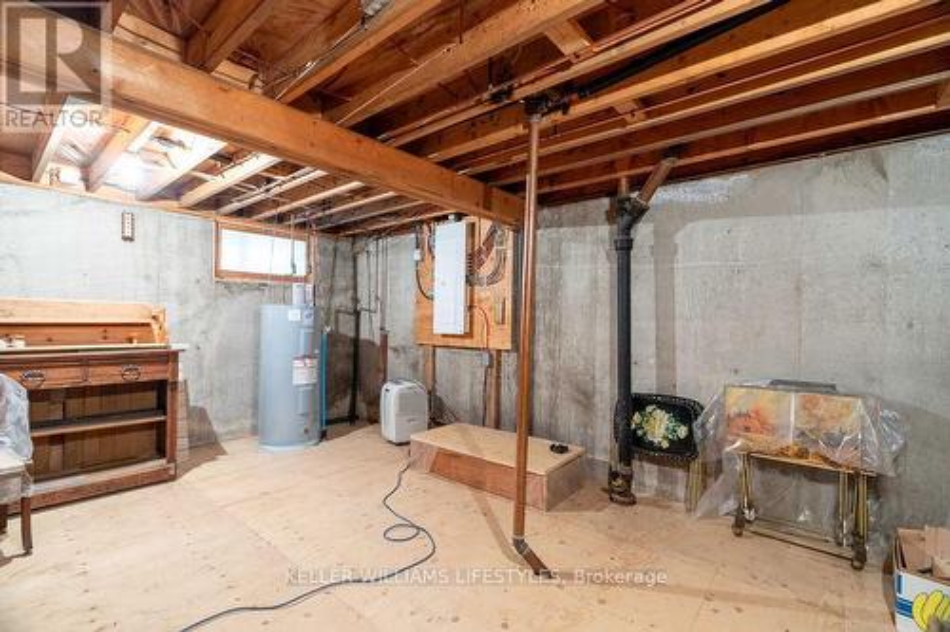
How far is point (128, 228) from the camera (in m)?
3.729
